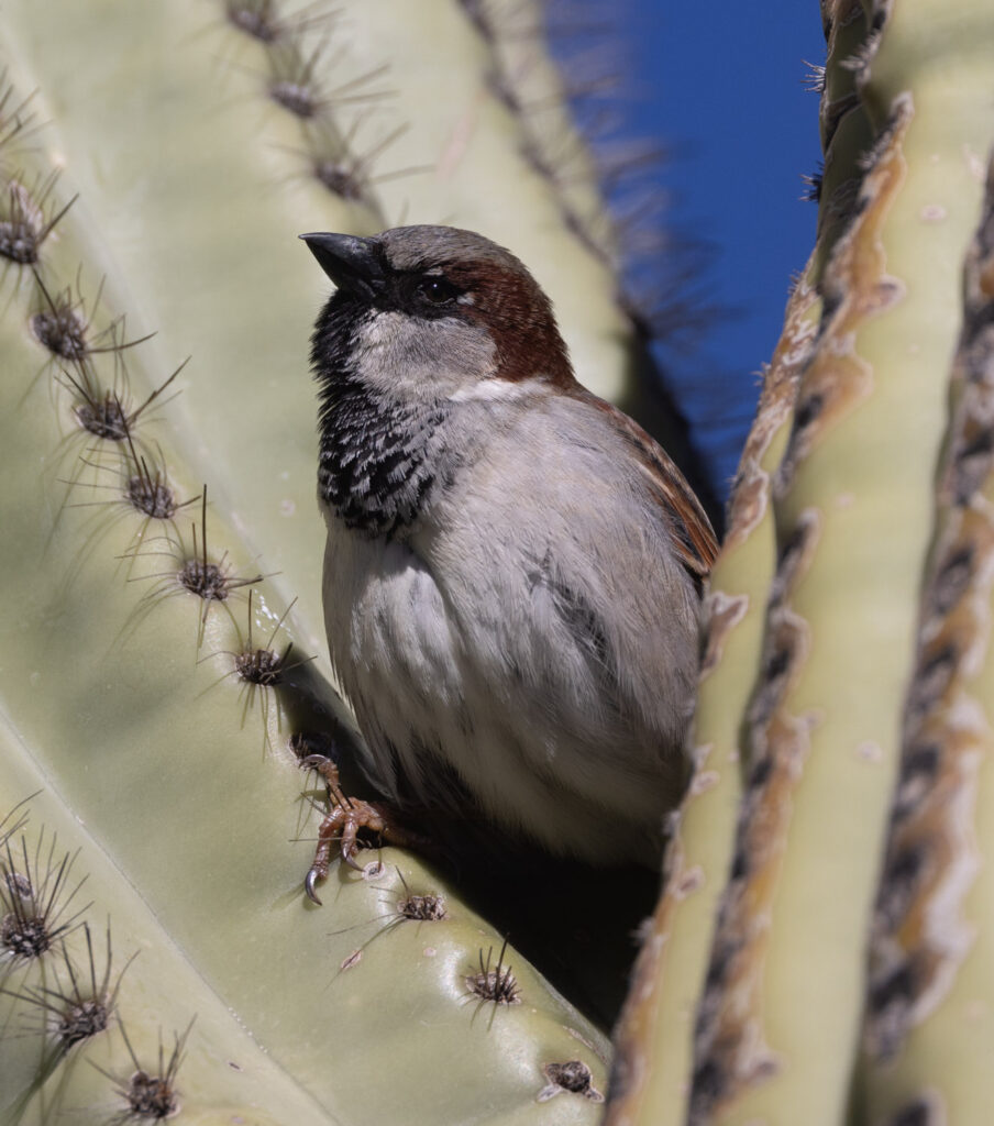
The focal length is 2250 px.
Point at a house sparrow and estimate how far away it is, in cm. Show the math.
Pixel: (499, 555)
Endpoints: (395, 231), (598, 861)
Apparent size = sqrt((598 - 395)**2 + (861 - 231)**2) = 662 px
Actual size ~ 9.4 cm
Distance from the camera = focal length * actual size / apparent size = 2250 * 9.4 / 662 = 31.9 cm
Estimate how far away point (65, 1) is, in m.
0.359
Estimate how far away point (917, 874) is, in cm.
19.5
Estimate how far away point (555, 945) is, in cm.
32.1
